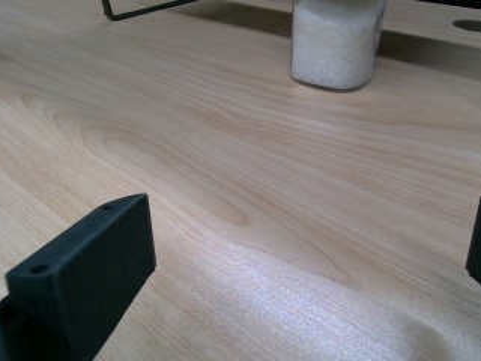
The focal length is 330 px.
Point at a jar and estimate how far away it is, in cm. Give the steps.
Pixel: (337, 26)
Edges: (291, 42), (376, 45)
Size in pixels = sqrt((376 - 291)^2 + (45 - 42)^2) = 85 px
True size ≈ 8.3 cm
Depth = focal length * true size / size in pixels = 330 * 8.3 / 85 = 32.2 cm
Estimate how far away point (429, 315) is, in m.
0.15
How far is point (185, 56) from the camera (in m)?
0.39
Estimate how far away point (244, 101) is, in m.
0.31
